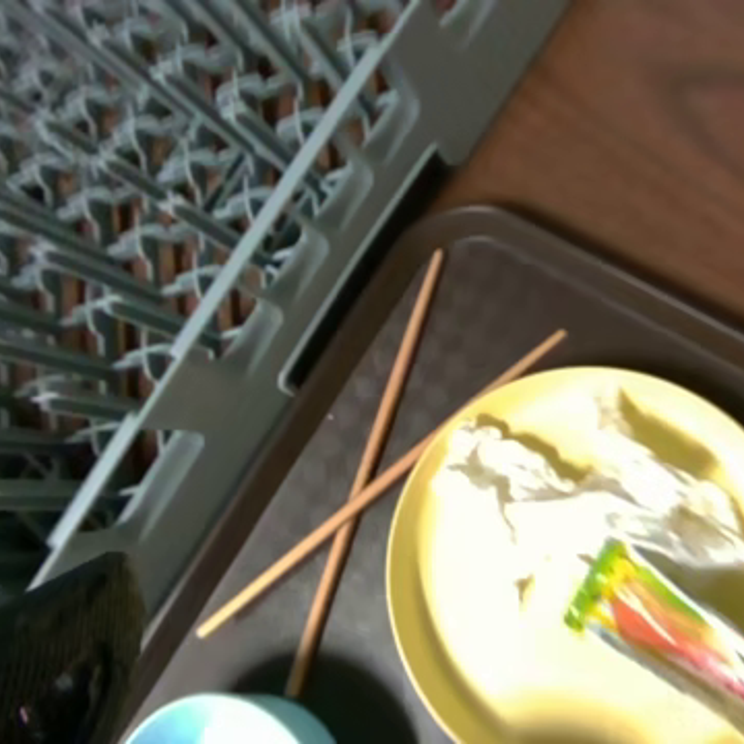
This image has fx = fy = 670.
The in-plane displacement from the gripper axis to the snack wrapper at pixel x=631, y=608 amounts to 7 cm right and 14 cm down.
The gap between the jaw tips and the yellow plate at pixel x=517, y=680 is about 24 cm.
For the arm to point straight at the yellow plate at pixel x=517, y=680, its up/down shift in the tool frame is 19 cm down.
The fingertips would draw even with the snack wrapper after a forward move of 15 cm.
